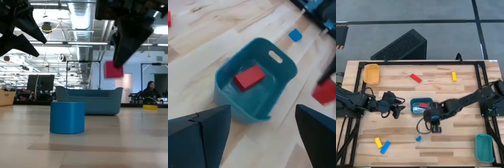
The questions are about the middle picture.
**Question:** Tool tip moves 18 inches along its heading. Still short of the red block at pixel [249, 77] afterwards? True or false?
**Answer:** false

**Question:** What direction, left or right, puts the gripper in line with the red block at pixel [249, 77]?
**Answer:** left

